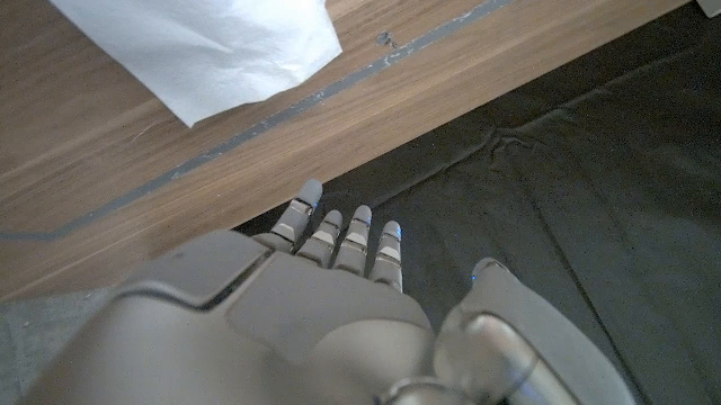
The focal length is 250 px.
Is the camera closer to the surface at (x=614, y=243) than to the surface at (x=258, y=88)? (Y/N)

N.

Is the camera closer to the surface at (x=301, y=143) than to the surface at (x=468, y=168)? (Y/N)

Y.

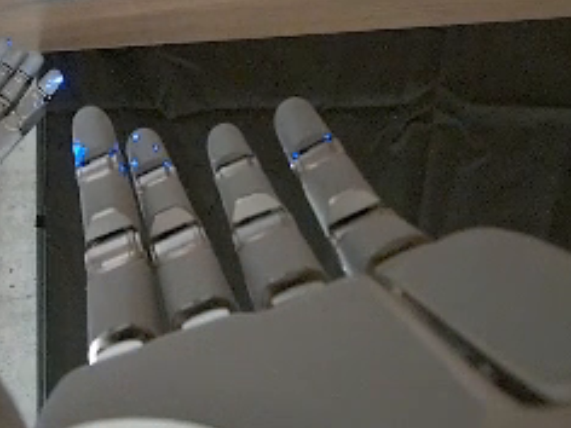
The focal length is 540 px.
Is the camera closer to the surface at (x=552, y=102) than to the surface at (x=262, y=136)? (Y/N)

Y.

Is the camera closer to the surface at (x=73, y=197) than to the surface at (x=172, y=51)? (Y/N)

N.

